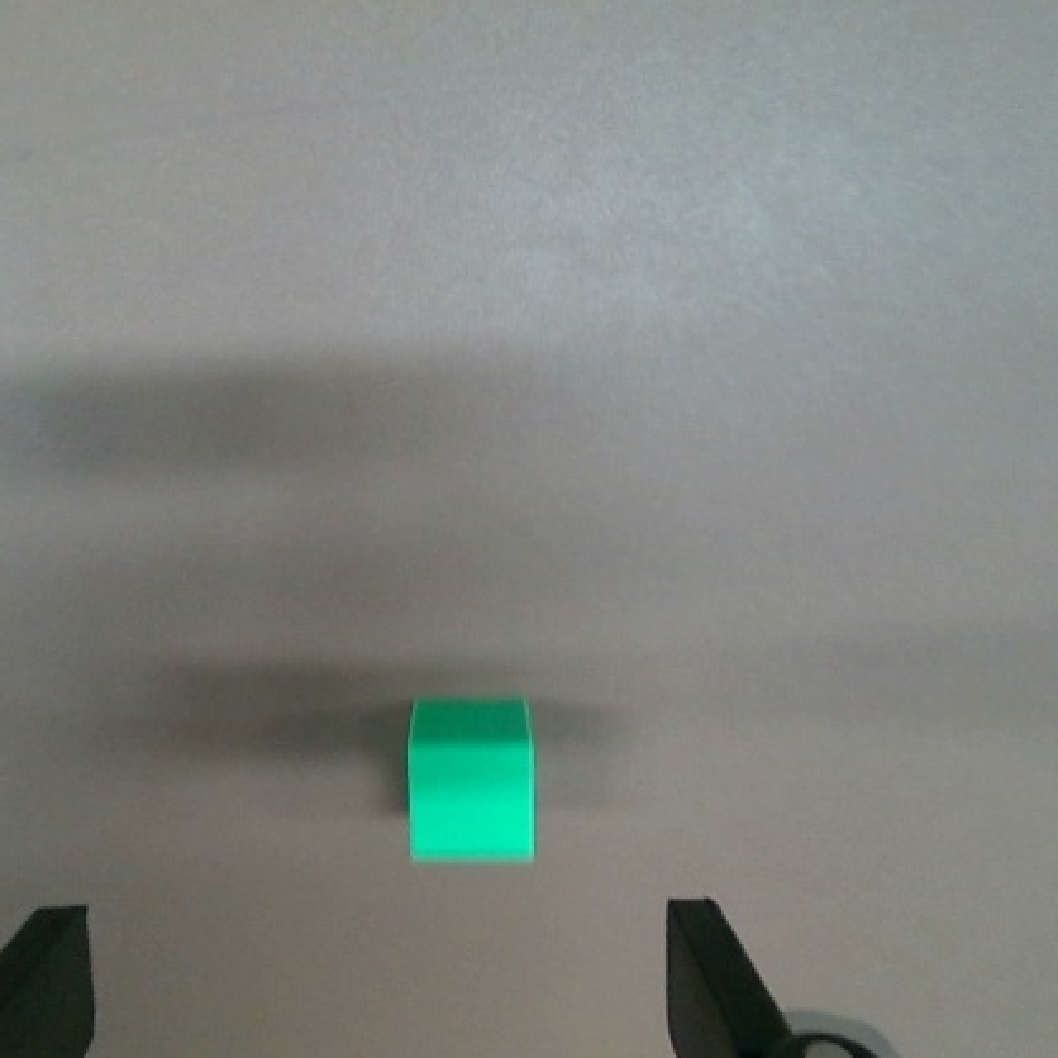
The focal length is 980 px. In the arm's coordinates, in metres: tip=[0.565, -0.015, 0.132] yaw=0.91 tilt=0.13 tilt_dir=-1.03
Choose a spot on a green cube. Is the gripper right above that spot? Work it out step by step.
Green cube: pixel (469, 778)
Where the gripper would land: (423, 661)
Gap right in the image ~ 0.014 m
Gap up in the image ~ -0.022 m
Image right, in the arm's axes = (cos(yaw), sin(yaw)) = (cos(0.91), sin(0.91)) = (0.614, 0.790)
Image up, in the arm's axes = (-sin(yaw), cos(yaw)) = (-0.790, 0.614)
Move = gap right * image right + gap up * image up = 0.014 * (0.614, 0.790) + (-0.022) * (-0.790, 0.614) = (0.026, -0.002) m
Target = tip + move = (0.565, -0.015) + (0.026, -0.002) = (0.591, -0.017) m
Length of the move = sqrt(0.026**2 + (-0.002)**2) = 0.026 m
Lined up (within 0.02 m)? 0.026 >= 0.02, so no
